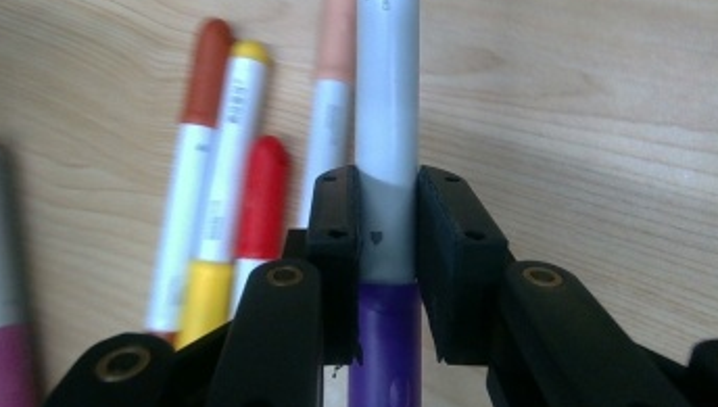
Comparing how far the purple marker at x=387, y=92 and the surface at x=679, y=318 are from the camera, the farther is the surface at x=679, y=318.
